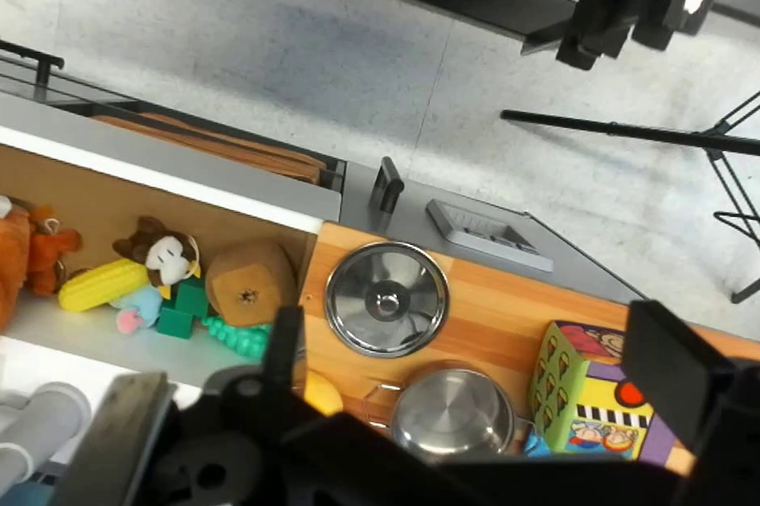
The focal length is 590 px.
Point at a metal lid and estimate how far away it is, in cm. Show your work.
Location: (386, 291)
Endpoints: (325, 299), (447, 299)
Size in the image = 447 - 325 = 122 px
Physical size ≈ 9.6 cm
Distance from the camera = focal length × physical size / size in the image = 590 × 9.6 / 122 = 46.4 cm
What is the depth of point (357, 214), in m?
0.51
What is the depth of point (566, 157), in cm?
99.8
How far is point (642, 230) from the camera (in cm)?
103.6
